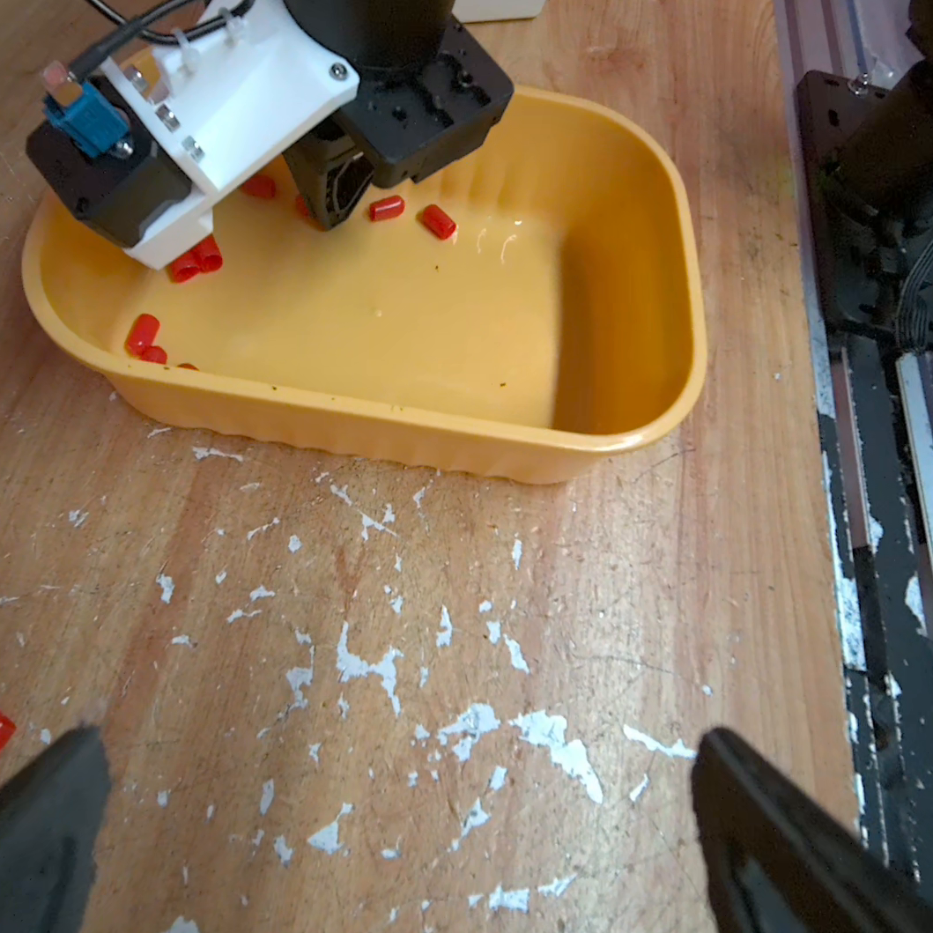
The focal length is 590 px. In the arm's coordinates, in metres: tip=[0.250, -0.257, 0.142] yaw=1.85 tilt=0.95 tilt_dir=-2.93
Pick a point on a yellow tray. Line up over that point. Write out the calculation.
Yellow tray: pixel (501, 351)
Going straight down, the gripper lands at: (357, 753)
Offset right in the image ~ 0.067 m
Offset up in the image ~ 0.160 m
Image right, in the arm's axes = (cos(yaw), sin(yaw)) = (cos(1.85), sin(1.85)) = (-0.276, 0.961)
Image up, in the arm's axes = (-sin(yaw), cos(yaw)) = (-0.961, -0.276)
Move = offset right * image right + offset up * image up = 0.067 * (-0.276, 0.961) + 0.160 * (-0.961, -0.276) = (-0.172, 0.020) m
Goal = tip + move = (0.250, -0.257) + (-0.172, 0.020) = (0.078, -0.237) m
Distance to move = sqrt((-0.172)**2 + 0.020**2) = 0.173 m
Lined up to begin with (within 0.02 m)? 0.173 >= 0.02, so no
